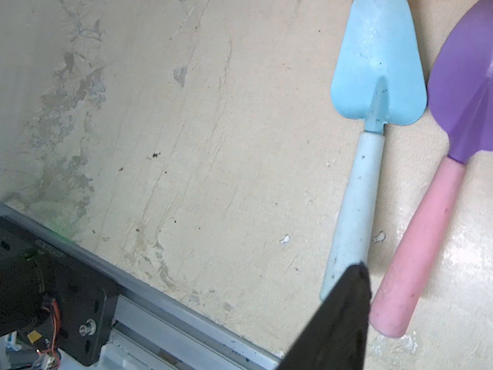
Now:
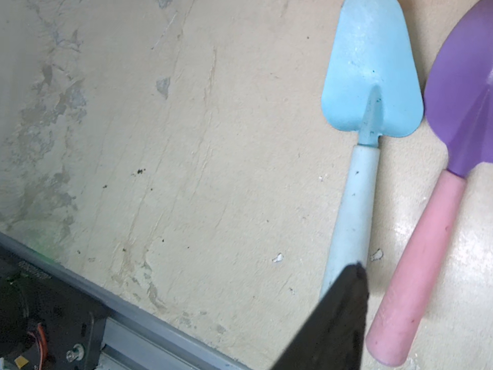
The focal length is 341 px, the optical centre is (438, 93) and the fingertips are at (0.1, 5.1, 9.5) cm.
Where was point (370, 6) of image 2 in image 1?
[379, 2]
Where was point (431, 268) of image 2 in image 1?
[430, 249]
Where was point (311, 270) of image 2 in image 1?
[316, 251]
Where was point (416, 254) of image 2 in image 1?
[416, 233]
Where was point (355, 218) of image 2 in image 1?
[360, 199]
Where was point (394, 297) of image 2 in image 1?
[395, 273]
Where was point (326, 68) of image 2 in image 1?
[335, 59]
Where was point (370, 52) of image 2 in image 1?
[378, 45]
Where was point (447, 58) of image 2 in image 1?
[450, 52]
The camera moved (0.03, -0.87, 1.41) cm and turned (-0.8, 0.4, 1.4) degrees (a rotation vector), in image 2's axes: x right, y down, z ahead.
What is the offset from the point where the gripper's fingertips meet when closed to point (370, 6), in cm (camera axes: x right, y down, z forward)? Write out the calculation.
Match in image 1: (379, 2)
Lens distortion: small
Without the rotation = (379, 2) rotated by (0.8, -0.4, -1.4) degrees = (374, -2)
Parallax in y = -2 - 6 = -8 px, too small to triangulate
Depth ≈ 22.1 cm
Right of the camera ≈ -4.4 cm
Down from the camera ≈ -5.2 cm
From the fingertips = (right, down, depth) - fingertips = (-4.4, -5.2, 22.1) - (0.1, 5.1, 9.5) = (-4.5, -10.3, 12.6) cm
Would the fingertips close on that exact spot? no
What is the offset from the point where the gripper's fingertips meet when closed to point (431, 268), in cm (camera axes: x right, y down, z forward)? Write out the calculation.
Match in image 1: (430, 249)
Lens distortion: small
Without the rotation = (430, 249) rotated by (0.8, -0.4, -1.4) degrees = (431, 243)
Parallax in y = 243 - 268 = -25 px
Pixels from centre = 243 - 93 = 150 px
Depth = (focal length * move down - pixels from centre * move ahead) / parallax = (341 * (-0.87) - 150 * 1.41) / (-25) = (-296.67 - 211.5) / (-25) = -508.17 / (-25) = 20.3 cm
Right of the camera ≈ -0.4 cm
Down from the camera ≈ 9.8 cm
From the fingertips = (right, down, depth) - fingertips = (-0.4, 9.8, 20.3) - (0.1, 5.1, 9.5) = (-0.5, 4.7, 10.8) cm
Would the fingertips close on that exact spot? no
